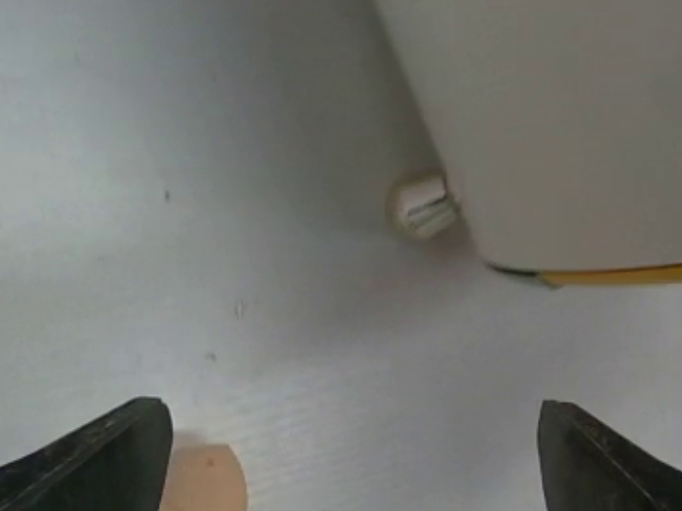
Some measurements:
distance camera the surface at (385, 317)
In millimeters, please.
Estimated at 311 mm.

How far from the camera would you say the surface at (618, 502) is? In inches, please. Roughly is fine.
Around 4 in.

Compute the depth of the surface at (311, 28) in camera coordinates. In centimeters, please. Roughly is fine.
It's 30 cm away.

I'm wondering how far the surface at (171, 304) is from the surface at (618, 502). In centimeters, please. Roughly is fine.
About 19 cm, straight-line.

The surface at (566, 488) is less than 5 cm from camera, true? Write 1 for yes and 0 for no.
0

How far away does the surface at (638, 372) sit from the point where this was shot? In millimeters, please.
I'd say 395 mm.

